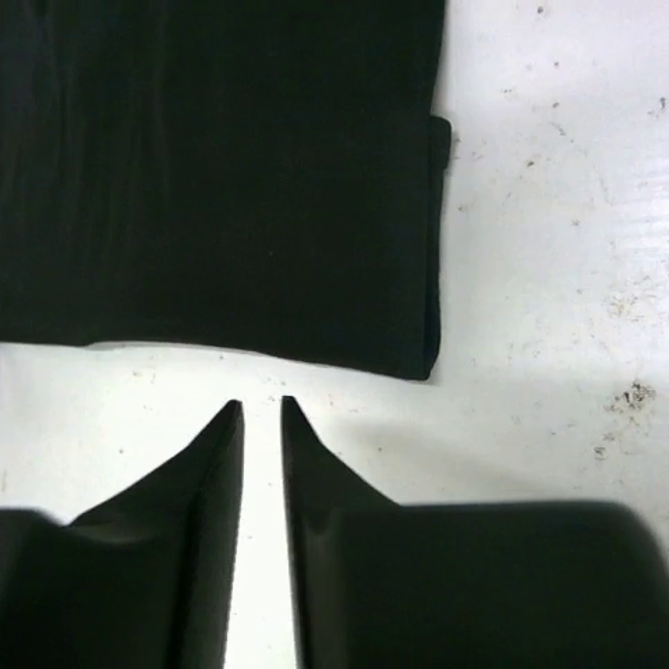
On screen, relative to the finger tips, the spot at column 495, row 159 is higher.
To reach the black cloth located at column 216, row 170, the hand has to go left.
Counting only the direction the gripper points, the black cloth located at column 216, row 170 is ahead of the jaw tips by 15.1 cm.
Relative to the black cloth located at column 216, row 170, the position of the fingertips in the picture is lower.
